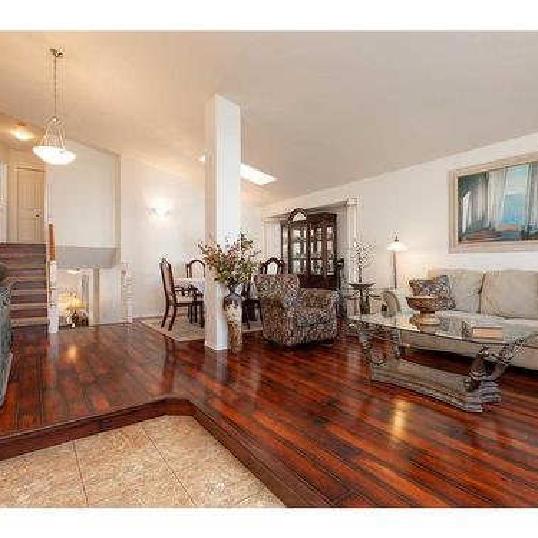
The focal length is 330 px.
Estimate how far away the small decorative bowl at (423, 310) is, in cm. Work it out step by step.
Edge pixels: (408, 305), (441, 305)
Physical size ≈ 26.7 cm
Size in pixels = 441 - 408 = 33 px
Distance = focal length * physical size / size in pixels = 330 * 26.7 / 33 = 267.0 cm
